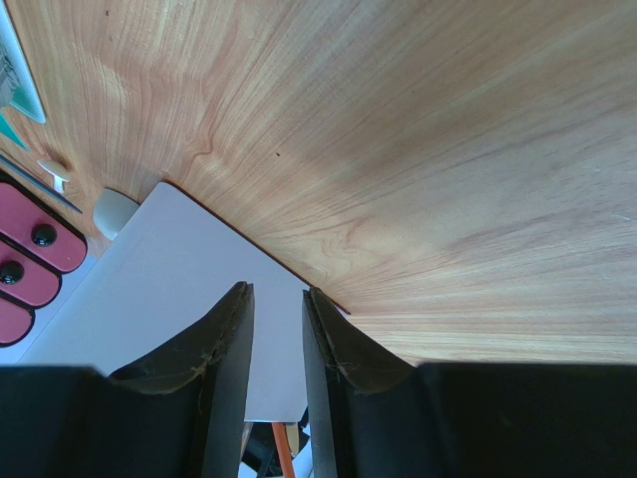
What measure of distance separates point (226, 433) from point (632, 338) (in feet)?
0.439

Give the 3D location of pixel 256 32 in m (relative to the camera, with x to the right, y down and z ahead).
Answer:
(-0.016, -0.052, 0.105)

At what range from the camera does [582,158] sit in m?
0.095

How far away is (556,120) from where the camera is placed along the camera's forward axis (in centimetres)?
9.0

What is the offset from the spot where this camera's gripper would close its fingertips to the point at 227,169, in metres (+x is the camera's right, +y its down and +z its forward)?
(-0.024, -0.046, 0.032)

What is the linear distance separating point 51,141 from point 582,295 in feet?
0.995

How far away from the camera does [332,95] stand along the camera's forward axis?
113mm

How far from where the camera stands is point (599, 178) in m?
0.097

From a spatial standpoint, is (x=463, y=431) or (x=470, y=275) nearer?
(x=463, y=431)

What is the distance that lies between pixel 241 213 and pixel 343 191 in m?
0.080

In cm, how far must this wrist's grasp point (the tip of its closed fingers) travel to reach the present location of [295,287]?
10.8

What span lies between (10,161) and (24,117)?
0.533ft

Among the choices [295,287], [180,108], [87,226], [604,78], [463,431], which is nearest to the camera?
[463,431]

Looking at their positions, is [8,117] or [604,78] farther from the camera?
[8,117]

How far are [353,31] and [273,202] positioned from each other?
102 mm

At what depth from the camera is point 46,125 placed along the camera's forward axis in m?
0.246

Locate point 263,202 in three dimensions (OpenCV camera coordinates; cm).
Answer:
(-2.5, -1.6, 19.3)

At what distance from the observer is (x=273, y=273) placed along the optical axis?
24.9 cm

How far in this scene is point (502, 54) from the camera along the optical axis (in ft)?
0.271

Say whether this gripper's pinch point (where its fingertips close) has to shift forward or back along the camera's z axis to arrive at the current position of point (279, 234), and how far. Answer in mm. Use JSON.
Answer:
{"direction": "forward", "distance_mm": 68}

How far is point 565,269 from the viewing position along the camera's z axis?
0.429 ft

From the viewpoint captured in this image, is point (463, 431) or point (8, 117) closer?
point (463, 431)

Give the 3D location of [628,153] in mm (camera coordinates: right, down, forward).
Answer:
(60, -17, 89)

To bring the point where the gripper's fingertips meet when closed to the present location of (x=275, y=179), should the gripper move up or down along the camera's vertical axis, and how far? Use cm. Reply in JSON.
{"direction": "up", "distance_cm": 4.0}

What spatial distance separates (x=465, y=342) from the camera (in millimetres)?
221

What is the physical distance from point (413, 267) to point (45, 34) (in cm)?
17.1

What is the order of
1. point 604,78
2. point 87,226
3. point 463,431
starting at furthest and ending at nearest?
point 87,226, point 604,78, point 463,431
